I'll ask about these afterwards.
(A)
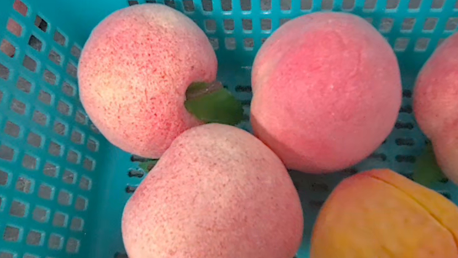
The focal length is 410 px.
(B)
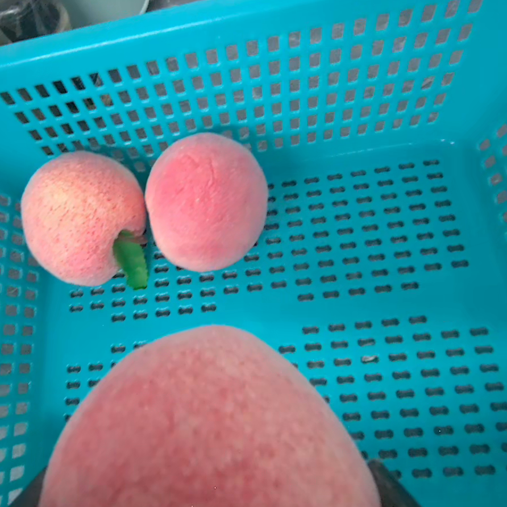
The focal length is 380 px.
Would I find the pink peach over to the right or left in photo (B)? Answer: left
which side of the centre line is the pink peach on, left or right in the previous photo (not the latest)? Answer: right
